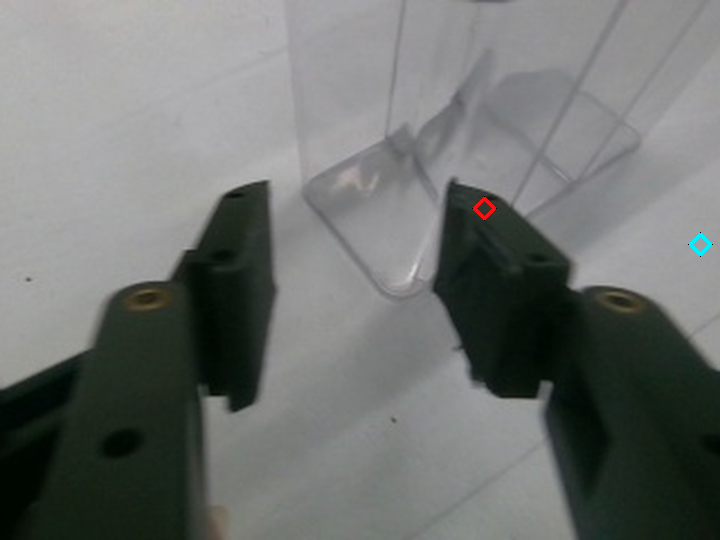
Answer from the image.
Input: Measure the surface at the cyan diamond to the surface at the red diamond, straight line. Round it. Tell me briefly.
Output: They're about 12 cm apart.
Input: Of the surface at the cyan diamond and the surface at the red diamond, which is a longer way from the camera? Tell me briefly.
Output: The more distant is the surface at the cyan diamond.
